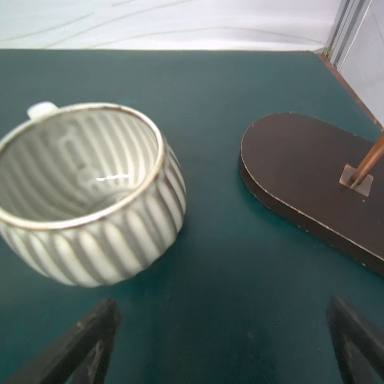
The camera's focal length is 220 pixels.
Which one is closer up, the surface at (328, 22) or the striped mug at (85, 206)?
The striped mug at (85, 206) is nearer.

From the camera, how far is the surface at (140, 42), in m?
It's about 0.382 m away.

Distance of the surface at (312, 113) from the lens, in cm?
I'd estimate 28.1 cm.

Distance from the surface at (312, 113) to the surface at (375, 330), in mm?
My estimate is 284 mm.

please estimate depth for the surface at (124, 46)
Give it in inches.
It's 15.1 in away.

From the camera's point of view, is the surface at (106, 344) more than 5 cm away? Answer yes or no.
Yes.

